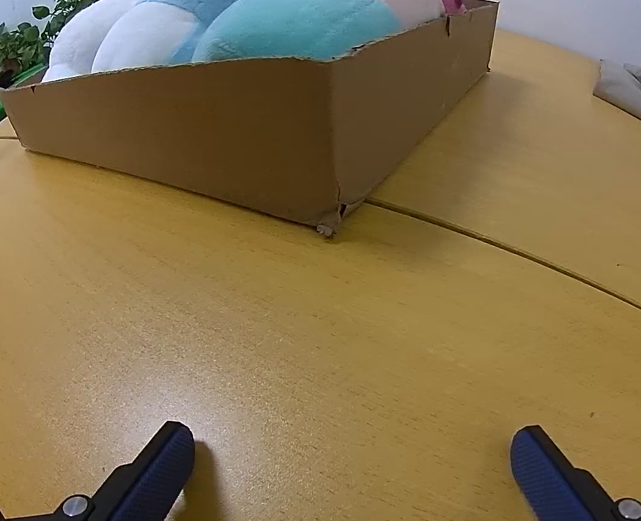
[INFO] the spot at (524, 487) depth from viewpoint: 3 inches
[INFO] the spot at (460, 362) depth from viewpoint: 5 inches
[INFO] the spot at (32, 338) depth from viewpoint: 6 inches
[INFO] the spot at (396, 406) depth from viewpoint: 5 inches
